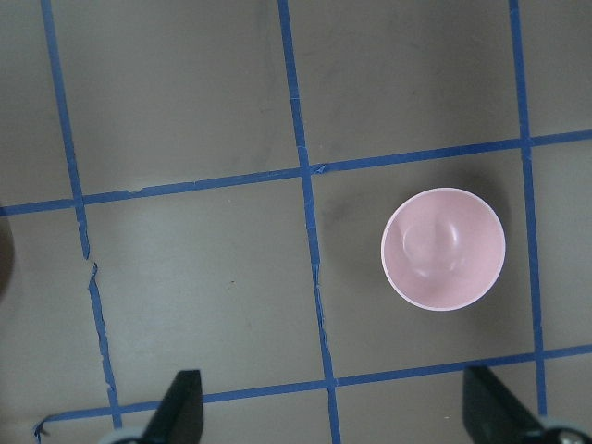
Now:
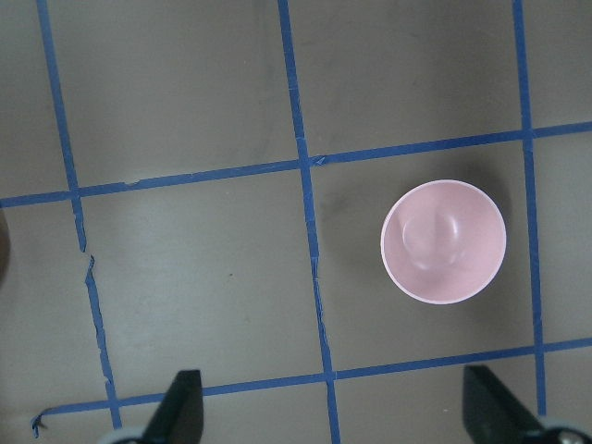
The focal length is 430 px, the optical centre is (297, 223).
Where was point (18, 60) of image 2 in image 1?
[24, 70]
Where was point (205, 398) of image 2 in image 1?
[206, 405]
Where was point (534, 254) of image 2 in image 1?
[533, 262]
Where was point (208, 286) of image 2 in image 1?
[210, 293]
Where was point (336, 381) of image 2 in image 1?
[337, 388]
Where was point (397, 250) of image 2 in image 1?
[397, 257]
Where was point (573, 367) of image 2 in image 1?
[573, 374]
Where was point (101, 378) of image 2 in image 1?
[103, 385]
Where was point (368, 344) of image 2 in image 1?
[369, 351]
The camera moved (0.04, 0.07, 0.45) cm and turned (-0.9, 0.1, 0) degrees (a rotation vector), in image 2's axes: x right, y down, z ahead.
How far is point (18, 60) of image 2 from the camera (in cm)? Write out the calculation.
Match in image 1: (24, 70)
Lens distortion: small
Corrected for the turn = (24, 70) rotated by (0.9, -0.1, 0) degrees = (21, 62)
Shift in x = 21 - 18 = 3 px, too small to triangulate
Estimated depth ≈ 43.2 cm
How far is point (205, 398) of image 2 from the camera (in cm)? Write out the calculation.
Match in image 1: (206, 405)
Lens distortion: small
Corrected for the turn = (206, 405) rotated by (0.9, -0.1, 0) degrees = (206, 397)
Shift in x = 206 - 205 = 1 px, too small to triangulate
Estimated depth ≈ 47.9 cm
